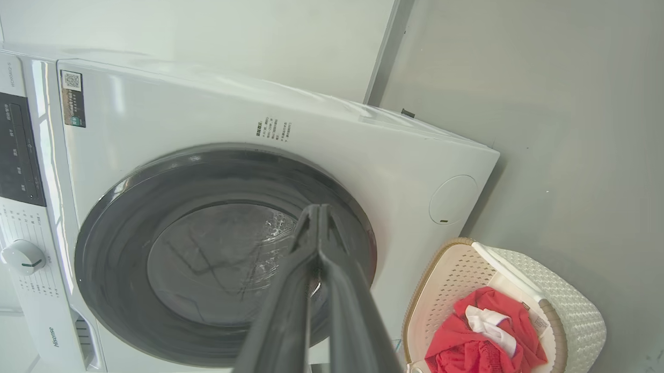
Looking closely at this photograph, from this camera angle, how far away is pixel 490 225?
537 mm

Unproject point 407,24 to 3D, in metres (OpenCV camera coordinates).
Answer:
(0.274, -0.587, 0.995)

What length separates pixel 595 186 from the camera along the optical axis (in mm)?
377

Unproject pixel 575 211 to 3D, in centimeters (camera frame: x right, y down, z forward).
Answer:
(37.6, 3.8, 39.6)

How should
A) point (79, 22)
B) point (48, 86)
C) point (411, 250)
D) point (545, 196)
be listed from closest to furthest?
point (48, 86)
point (545, 196)
point (411, 250)
point (79, 22)

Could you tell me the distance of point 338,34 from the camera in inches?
36.24

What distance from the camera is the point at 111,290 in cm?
40.3

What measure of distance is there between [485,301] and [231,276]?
0.494 meters

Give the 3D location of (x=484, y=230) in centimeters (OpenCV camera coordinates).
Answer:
(32.2, 9.2, 55.0)

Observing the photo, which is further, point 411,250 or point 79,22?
point 79,22

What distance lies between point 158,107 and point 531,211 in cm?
61.3

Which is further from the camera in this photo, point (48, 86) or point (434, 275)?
point (434, 275)

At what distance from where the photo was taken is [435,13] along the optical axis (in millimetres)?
838

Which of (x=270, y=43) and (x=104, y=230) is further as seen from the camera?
(x=270, y=43)

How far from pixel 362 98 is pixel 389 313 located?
766mm

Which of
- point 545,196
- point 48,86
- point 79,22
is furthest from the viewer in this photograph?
point 79,22

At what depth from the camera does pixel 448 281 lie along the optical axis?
19.32 inches

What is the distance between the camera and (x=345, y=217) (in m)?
0.432

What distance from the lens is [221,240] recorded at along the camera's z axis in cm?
48.1

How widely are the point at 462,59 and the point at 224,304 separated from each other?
2.664ft

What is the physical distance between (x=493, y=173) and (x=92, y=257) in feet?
2.387

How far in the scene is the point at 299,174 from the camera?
0.397 metres

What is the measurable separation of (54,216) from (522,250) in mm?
775
